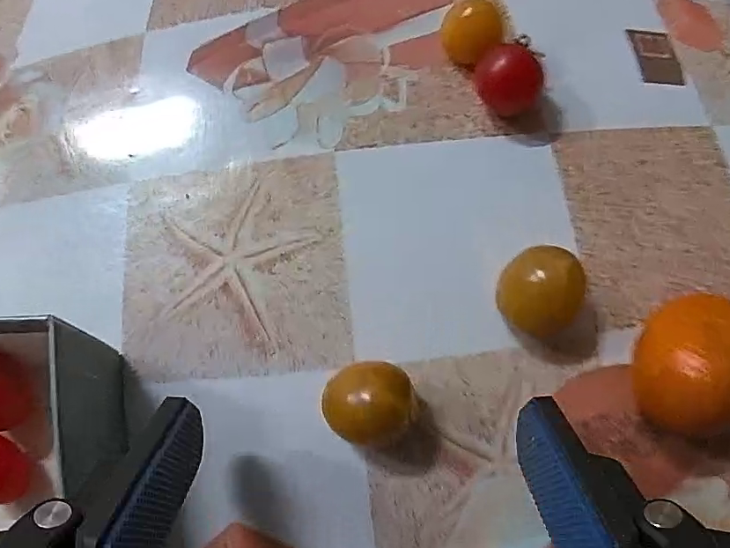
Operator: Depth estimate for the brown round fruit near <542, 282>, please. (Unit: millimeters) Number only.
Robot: 126
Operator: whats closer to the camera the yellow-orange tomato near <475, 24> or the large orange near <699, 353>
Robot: large orange
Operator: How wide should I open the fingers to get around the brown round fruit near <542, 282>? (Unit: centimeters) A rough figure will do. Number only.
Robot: 2
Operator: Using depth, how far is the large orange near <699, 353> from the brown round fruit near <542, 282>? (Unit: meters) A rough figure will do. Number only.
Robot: 0.04
